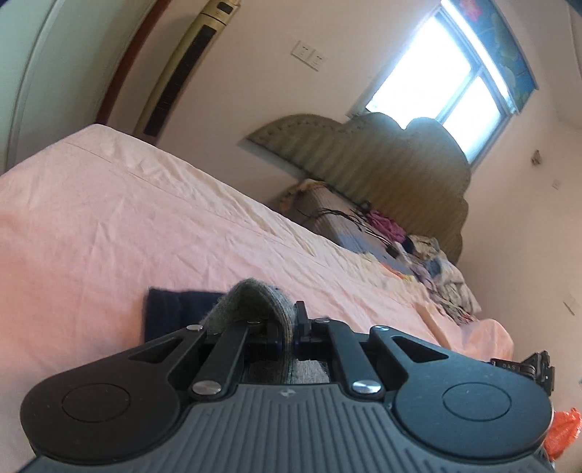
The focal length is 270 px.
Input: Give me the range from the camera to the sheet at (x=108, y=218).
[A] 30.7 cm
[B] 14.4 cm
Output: [A] 30.7 cm
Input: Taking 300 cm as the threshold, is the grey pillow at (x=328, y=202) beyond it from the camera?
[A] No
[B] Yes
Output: [A] No
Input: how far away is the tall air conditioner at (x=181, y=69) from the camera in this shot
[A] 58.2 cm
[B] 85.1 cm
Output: [B] 85.1 cm
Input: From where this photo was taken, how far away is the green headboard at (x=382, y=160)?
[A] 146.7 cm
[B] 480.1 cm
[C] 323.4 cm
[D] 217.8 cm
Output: [A] 146.7 cm
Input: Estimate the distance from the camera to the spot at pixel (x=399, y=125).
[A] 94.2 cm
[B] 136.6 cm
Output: [B] 136.6 cm
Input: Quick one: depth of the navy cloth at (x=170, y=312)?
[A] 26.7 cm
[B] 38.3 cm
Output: [A] 26.7 cm
